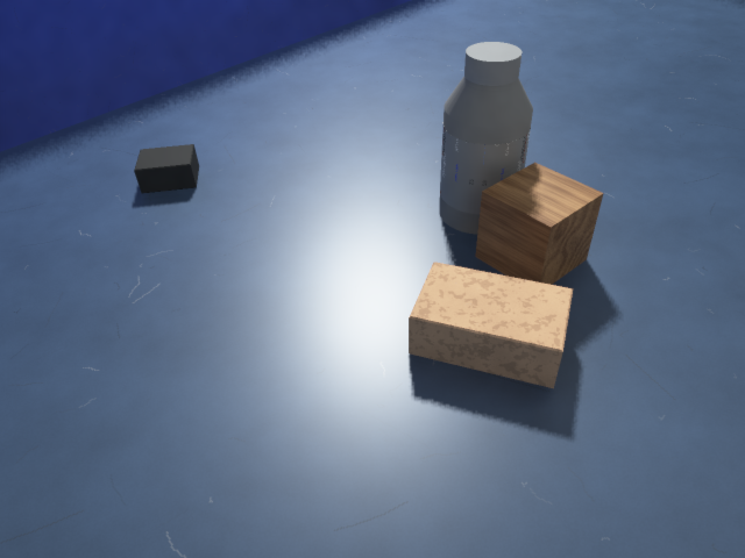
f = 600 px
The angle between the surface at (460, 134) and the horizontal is 90°.
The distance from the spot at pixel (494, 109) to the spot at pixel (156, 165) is 23.3cm.
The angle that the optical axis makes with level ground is 41°.
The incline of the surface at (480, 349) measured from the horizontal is 90°.
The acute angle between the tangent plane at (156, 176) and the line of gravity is 0°.
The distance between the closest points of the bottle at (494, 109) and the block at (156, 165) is 17.2cm.
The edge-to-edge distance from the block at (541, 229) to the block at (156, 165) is 20.5cm.
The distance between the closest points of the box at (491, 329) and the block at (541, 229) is 2.0cm.
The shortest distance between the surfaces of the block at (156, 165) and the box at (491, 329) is 19.9cm.
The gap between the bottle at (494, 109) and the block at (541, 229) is 0.6cm.
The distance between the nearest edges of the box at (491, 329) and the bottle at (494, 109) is 6.4cm.
